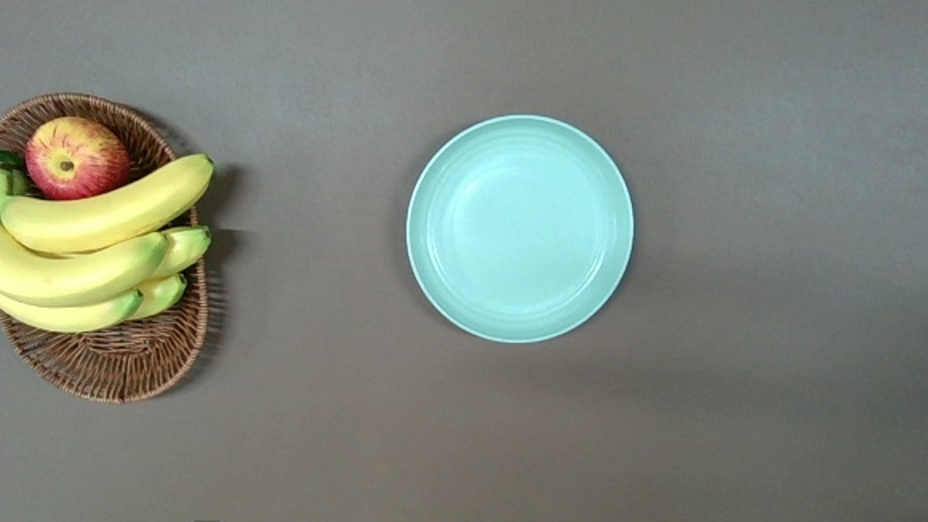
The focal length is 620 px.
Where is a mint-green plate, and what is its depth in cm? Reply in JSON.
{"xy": [520, 210], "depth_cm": 56.3}
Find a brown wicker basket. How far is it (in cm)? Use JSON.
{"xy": [132, 361], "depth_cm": 60.6}
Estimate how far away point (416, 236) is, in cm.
55.8
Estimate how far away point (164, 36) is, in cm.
54.3
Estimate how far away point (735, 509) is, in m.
0.632
